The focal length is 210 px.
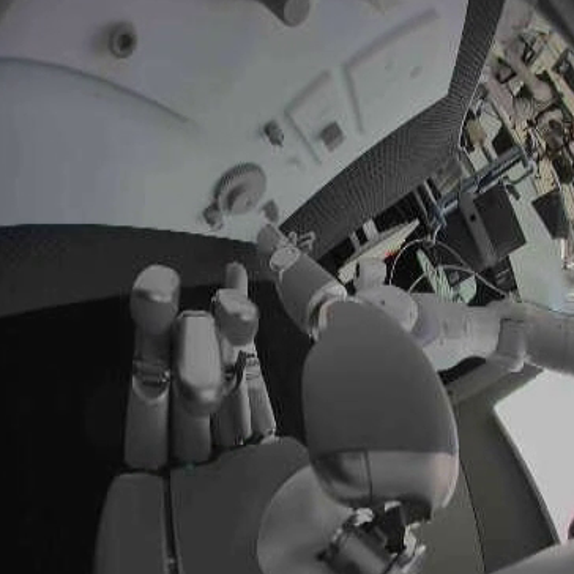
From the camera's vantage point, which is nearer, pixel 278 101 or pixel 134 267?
pixel 278 101

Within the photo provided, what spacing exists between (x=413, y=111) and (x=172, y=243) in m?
0.367

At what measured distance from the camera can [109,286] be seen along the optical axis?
21.5cm

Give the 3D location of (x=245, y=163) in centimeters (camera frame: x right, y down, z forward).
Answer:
(-4.1, -10.2, 20.3)

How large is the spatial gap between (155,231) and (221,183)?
0.084 metres

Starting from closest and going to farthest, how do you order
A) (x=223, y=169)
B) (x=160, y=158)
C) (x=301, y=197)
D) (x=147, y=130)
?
(x=147, y=130) < (x=160, y=158) < (x=223, y=169) < (x=301, y=197)

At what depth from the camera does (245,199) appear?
0.725ft

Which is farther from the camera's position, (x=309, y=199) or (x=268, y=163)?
(x=309, y=199)

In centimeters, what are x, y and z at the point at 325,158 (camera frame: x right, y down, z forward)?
(5.1, -13.6, 26.2)

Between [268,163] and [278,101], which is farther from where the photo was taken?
[268,163]

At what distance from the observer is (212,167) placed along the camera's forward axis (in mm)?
184

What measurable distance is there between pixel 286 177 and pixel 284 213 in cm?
7.9

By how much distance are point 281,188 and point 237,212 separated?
7.5cm

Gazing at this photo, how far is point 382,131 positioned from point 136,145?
300 mm

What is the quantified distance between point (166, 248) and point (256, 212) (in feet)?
0.417

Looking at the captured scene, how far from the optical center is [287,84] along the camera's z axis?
148 millimetres

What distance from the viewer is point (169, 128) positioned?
127mm

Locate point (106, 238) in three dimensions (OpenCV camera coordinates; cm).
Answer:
(-17.8, -4.4, 16.4)

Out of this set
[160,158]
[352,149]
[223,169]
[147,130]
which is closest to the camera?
[147,130]

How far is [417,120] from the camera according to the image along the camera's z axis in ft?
0.905

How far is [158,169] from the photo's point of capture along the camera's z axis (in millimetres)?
149

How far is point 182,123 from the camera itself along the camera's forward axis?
0.131 m

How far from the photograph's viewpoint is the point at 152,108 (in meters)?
0.106
